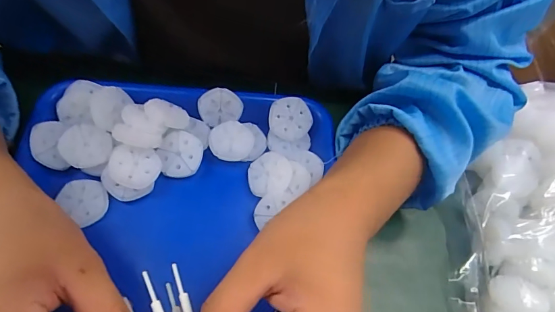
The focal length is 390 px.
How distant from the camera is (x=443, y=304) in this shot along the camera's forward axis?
0.306 meters

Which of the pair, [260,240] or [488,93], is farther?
[488,93]

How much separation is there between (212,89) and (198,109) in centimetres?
2.2

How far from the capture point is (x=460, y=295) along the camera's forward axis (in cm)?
30.5

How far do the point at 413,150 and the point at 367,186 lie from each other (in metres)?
0.051

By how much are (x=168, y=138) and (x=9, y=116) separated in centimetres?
11.8

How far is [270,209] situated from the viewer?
1.006 ft

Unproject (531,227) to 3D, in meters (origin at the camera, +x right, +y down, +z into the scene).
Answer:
(0.192, 0.054, 0.295)

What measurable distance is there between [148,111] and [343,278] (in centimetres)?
20.5

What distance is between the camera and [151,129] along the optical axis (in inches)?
12.29

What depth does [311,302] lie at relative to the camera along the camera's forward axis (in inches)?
7.70

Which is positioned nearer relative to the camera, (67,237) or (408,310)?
(67,237)

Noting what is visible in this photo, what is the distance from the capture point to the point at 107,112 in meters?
0.318

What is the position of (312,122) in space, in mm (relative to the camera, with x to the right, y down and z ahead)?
(32, -30, 350)

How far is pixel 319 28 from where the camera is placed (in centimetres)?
29.3

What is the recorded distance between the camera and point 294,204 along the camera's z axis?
24.2cm

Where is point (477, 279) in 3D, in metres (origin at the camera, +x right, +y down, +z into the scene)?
(0.154, 0.095, 0.303)

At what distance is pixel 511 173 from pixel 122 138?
1.038 ft

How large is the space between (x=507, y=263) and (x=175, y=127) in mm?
278

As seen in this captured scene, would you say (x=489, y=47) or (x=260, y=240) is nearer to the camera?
(x=260, y=240)

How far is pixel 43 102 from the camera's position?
0.319 m
